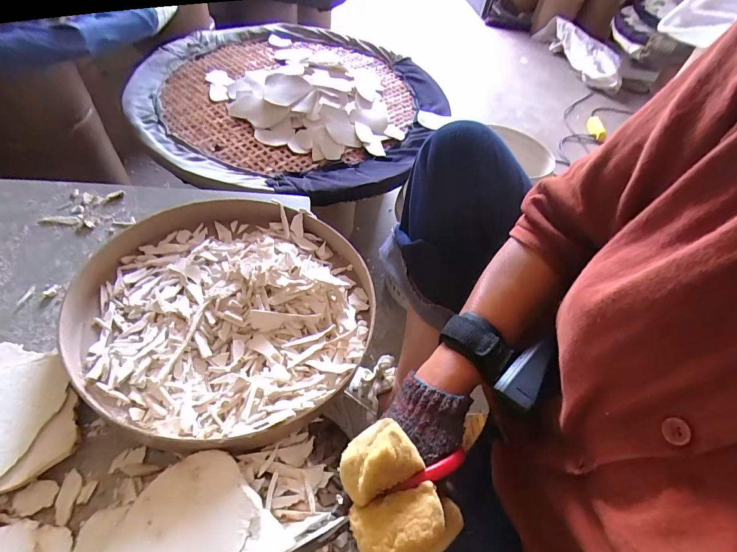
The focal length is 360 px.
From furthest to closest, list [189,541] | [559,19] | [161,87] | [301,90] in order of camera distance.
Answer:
1. [559,19]
2. [161,87]
3. [301,90]
4. [189,541]

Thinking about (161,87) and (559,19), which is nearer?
(161,87)

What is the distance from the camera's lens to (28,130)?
2.904ft

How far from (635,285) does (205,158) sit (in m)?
0.884

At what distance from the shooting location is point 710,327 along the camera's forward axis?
16.5cm

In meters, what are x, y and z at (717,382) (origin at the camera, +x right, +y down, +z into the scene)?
(0.158, 0.048, 0.164)

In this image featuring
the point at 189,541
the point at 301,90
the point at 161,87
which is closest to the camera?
the point at 189,541

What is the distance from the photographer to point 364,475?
23.2cm

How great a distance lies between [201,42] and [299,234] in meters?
1.124

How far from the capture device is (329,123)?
0.896 meters

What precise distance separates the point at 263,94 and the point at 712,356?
1.052 m

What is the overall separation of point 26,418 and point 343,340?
281 mm

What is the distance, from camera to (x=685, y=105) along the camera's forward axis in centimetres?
20.3

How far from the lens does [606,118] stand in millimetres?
1627

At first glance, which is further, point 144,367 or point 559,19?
point 559,19

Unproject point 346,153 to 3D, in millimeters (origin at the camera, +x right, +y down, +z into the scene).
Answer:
(-56, -306, 904)

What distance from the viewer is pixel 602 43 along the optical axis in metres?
1.842

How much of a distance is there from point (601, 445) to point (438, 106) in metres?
0.989

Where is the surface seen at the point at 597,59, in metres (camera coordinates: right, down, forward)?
(1.132, -1.067, 1.788)

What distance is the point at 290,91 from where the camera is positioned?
3.037ft

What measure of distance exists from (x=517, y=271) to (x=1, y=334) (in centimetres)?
50.9

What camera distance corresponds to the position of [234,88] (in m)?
1.019

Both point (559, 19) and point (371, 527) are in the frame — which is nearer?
point (371, 527)
